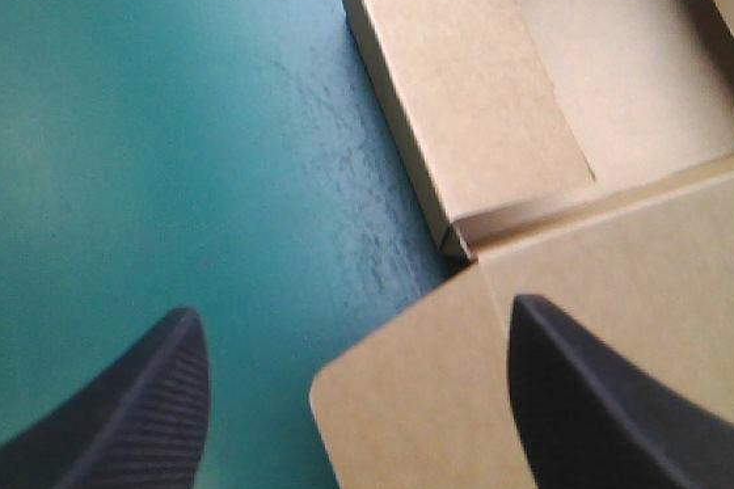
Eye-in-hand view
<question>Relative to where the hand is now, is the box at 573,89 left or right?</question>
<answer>right</answer>
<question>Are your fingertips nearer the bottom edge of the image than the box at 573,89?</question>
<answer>yes</answer>
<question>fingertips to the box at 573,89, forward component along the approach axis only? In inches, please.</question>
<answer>12.1 in</answer>
